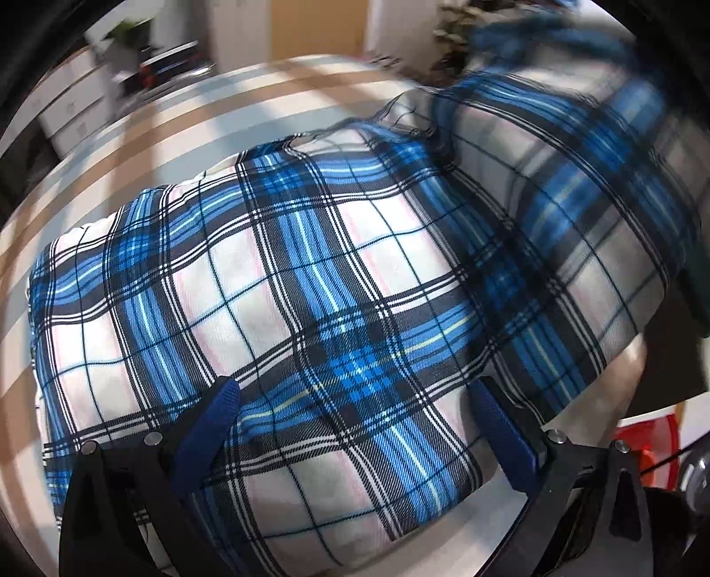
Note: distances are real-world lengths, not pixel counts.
How long would a straight line from pixel [181, 154] to pixel [151, 426] be?
~24.3 cm.
Which one is closer to the lens, pixel [273, 128] or pixel [497, 418], in this image?
Pixel [497, 418].
Which lies at the greater depth: pixel [478, 438] or pixel [539, 441]?
Pixel [478, 438].
How far does the camera sit from pixel [181, 154]?
~20.2 cm.
Looking at this photo, what's the depth of pixel [475, 396]?
~10.2 cm.
Pixel [151, 426] — depth?
~9.0 cm.
